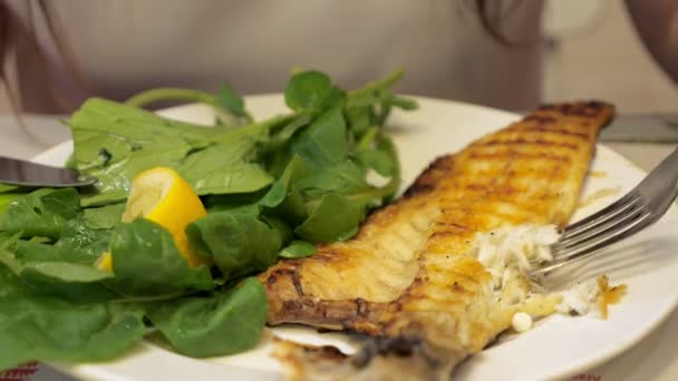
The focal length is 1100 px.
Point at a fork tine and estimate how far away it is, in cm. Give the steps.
Position in the image: (601, 241)
Opposite edges: (533, 273), (651, 215)
Size in pixels = √((651 - 533)² + (273 - 215)²) = 131 px
Physical size ≈ 4.6 cm
Distance from the camera = focal length · physical size / size in pixels = 1100 · 4.6 / 131 = 38.6 cm
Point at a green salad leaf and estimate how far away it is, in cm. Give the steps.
Position in the image: (213, 320)
Opposite edges: (158, 329), (267, 312)
Size in pixels = √((267 - 158)² + (329 - 312)²) = 110 px
Physical size ≈ 3.5 cm
Distance from the camera = focal length · physical size / size in pixels = 1100 · 3.5 / 110 = 35.0 cm
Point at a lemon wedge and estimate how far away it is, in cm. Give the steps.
Position in the image: (163, 209)
Opposite edges: (161, 167), (191, 265)
Size in pixels = √((191 - 161)² + (265 - 167)²) = 102 px
Physical size ≈ 3.7 cm
Distance from the camera = focal length · physical size / size in pixels = 1100 · 3.7 / 102 = 39.9 cm
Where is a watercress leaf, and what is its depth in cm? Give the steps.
Position in the image: (163, 144)
Opposite edges: (74, 142), (254, 157)
Size in pixels = √((254 - 74)² + (157 - 142)²) = 181 px
Physical size ≈ 7.6 cm
Distance from the camera = focal length · physical size / size in pixels = 1100 · 7.6 / 181 = 46.2 cm
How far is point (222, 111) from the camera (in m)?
0.547
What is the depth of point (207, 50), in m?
0.616
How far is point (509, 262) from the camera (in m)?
0.391
